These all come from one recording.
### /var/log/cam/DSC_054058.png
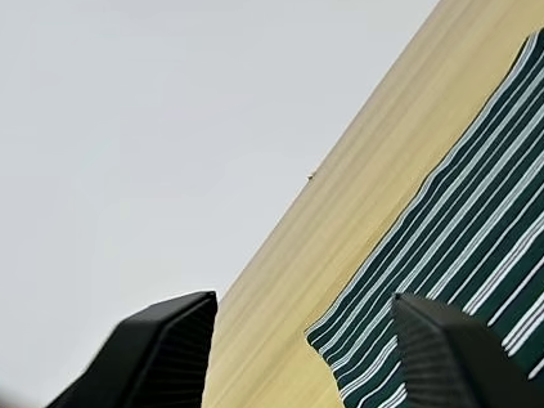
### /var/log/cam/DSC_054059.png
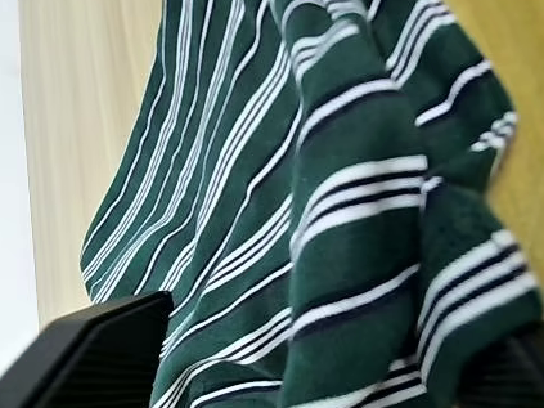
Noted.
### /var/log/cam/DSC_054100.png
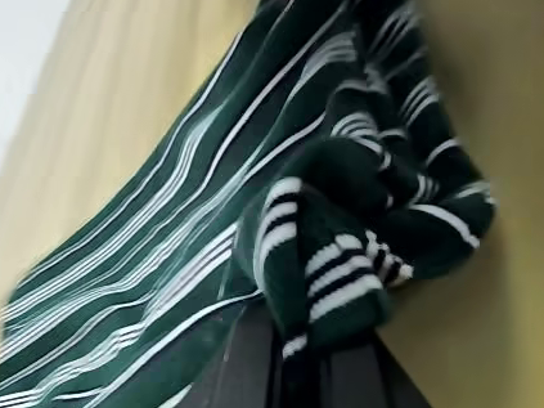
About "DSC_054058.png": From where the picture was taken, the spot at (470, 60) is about 18 in away.
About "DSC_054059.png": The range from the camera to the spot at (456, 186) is 3 in.
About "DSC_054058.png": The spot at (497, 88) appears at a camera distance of 14 in.
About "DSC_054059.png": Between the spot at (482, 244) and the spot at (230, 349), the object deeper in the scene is the spot at (230, 349).
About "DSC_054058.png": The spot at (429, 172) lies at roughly 14 in from the camera.
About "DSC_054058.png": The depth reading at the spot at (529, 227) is 8 in.
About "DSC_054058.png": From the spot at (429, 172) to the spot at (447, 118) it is 3 in.
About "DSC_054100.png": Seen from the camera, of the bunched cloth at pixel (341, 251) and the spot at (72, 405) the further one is the spot at (72, 405).
